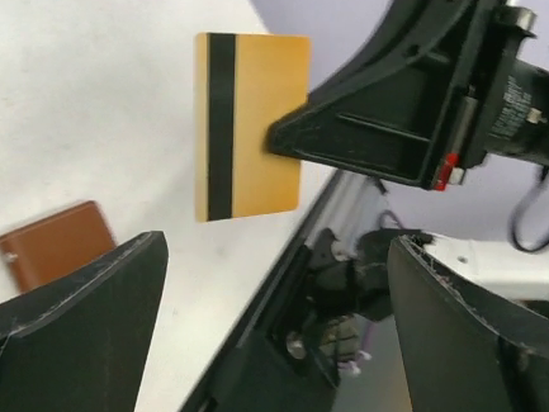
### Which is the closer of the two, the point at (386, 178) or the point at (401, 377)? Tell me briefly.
Closer: the point at (386, 178)

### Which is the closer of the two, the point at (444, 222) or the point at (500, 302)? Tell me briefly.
Closer: the point at (500, 302)

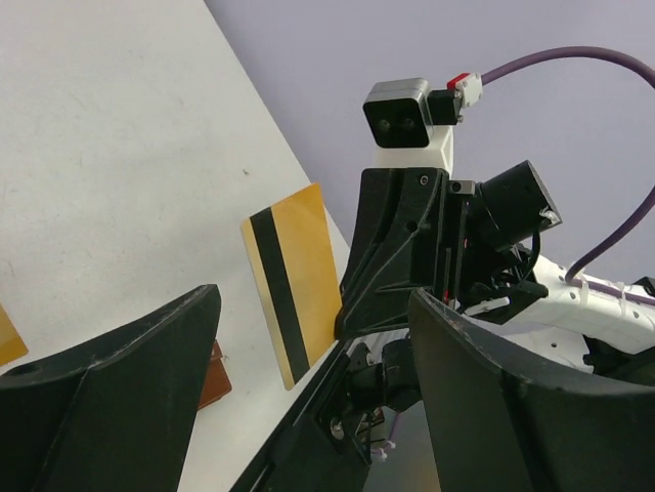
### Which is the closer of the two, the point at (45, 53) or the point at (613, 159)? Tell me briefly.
Closer: the point at (45, 53)

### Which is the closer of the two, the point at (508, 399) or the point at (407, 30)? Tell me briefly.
Closer: the point at (508, 399)

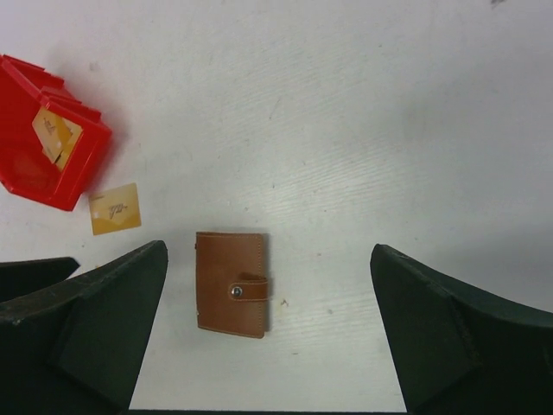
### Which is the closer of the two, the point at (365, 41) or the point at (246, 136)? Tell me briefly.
Closer: the point at (365, 41)

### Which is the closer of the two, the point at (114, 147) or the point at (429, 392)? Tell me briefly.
Closer: the point at (429, 392)

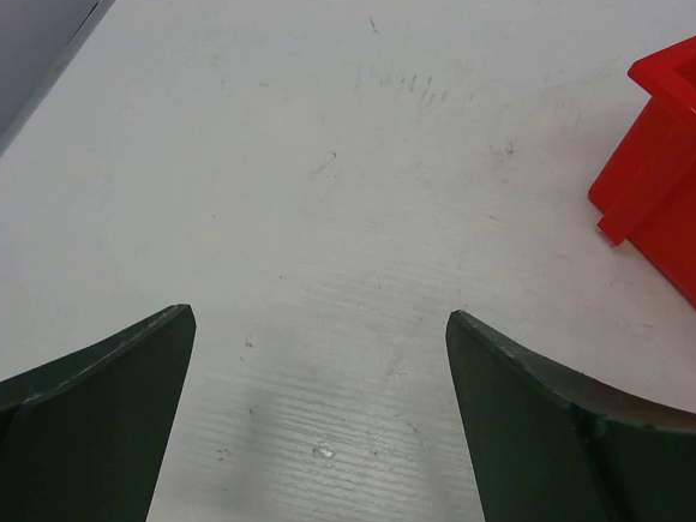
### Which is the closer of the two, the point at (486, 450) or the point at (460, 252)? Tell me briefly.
Closer: the point at (486, 450)

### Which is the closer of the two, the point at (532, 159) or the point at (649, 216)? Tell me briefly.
Closer: the point at (649, 216)

